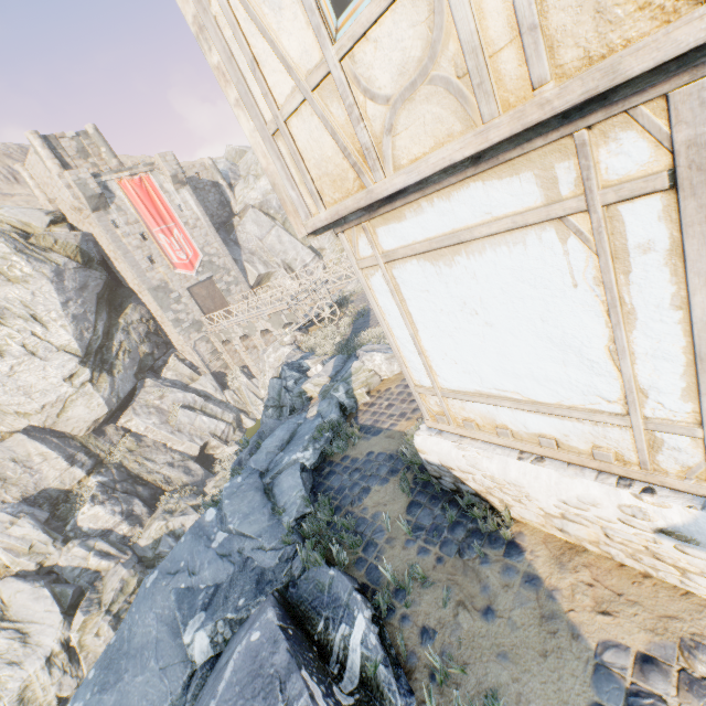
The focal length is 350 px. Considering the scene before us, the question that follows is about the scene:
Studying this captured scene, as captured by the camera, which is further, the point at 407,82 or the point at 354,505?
the point at 354,505

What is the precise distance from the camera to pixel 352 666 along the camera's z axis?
11.9 feet

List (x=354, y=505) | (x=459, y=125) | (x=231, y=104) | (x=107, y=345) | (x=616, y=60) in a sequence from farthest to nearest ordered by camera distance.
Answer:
(x=107, y=345), (x=354, y=505), (x=231, y=104), (x=459, y=125), (x=616, y=60)

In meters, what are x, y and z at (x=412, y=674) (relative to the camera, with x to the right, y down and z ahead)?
(0.58, 3.15, 3.46)

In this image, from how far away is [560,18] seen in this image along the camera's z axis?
170 cm

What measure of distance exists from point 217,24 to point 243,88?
496mm

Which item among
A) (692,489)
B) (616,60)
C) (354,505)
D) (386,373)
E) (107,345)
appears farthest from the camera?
(107,345)

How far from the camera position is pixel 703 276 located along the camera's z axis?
2.00 meters

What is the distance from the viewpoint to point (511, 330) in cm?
315

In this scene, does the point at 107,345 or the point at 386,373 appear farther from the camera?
the point at 107,345

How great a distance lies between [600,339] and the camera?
265 cm

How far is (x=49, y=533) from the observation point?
19609mm

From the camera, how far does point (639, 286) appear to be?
2281 millimetres

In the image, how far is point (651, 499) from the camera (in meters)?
2.92

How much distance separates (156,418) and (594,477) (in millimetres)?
29610

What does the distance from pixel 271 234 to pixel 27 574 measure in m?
32.8

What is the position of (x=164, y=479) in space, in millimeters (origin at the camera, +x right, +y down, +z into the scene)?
(-13295, 8929, 24953)

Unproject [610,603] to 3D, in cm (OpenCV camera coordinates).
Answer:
(237, 231, 325)

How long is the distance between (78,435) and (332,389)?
2522cm

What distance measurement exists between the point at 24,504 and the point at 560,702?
28430mm

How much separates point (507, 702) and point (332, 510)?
323 centimetres

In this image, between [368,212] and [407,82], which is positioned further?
[368,212]

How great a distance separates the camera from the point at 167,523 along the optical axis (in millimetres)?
21219
